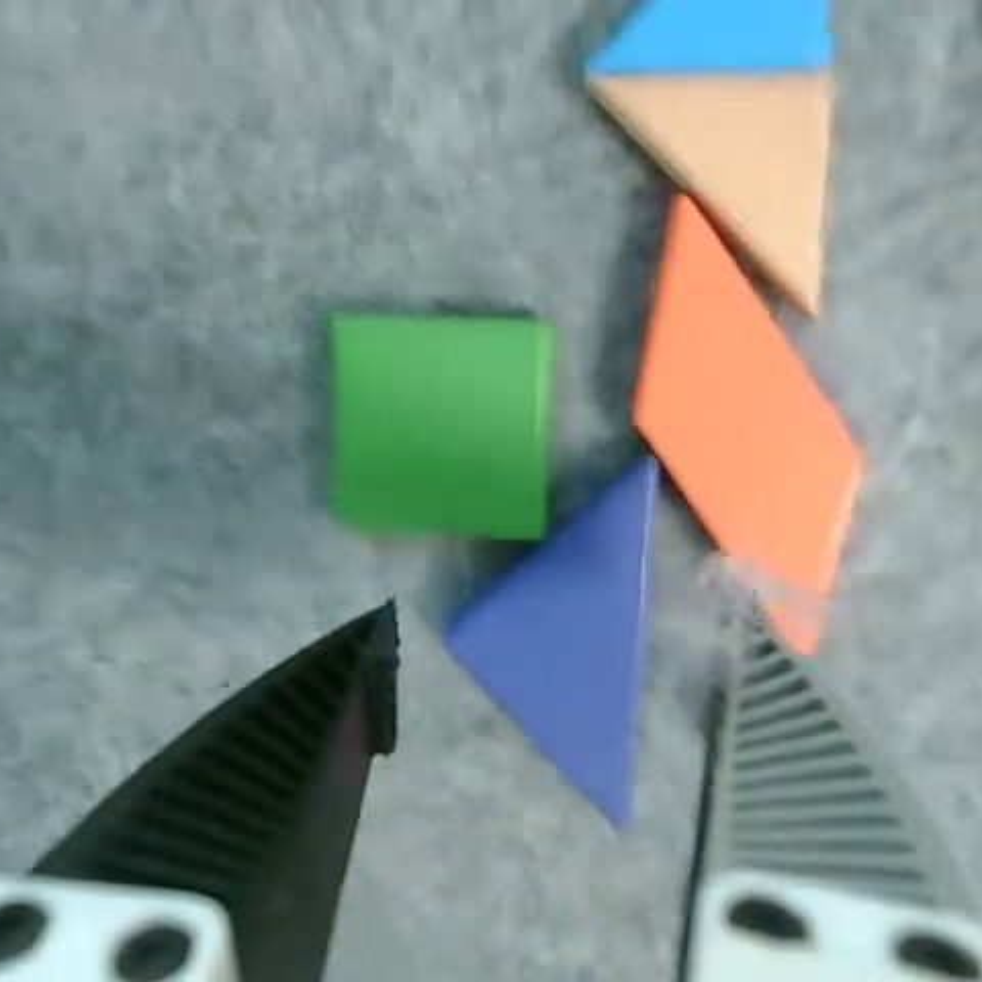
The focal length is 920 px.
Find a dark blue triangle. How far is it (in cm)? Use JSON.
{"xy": [573, 633], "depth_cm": 15.4}
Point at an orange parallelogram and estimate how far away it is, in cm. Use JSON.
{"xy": [747, 434], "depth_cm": 14.4}
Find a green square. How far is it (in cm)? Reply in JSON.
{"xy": [440, 424], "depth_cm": 15.0}
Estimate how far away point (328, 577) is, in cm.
16.8
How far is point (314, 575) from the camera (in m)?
0.169
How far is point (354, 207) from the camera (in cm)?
15.4
